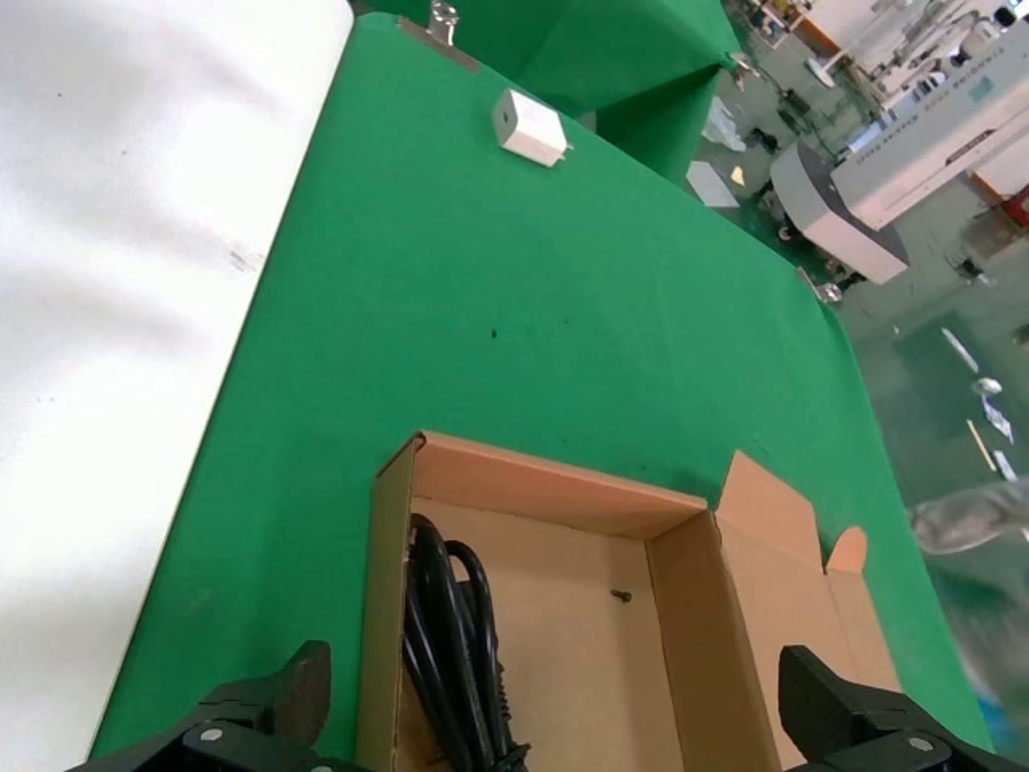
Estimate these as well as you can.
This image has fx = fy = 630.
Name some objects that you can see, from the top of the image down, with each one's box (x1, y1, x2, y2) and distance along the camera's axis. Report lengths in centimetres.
- white machine: [772, 21, 1029, 283]; 277.2 cm
- white power adapter: [492, 88, 569, 167]; 50.5 cm
- open cardboard box: [357, 433, 897, 772]; 34.0 cm
- black cable: [404, 515, 529, 772]; 24.3 cm

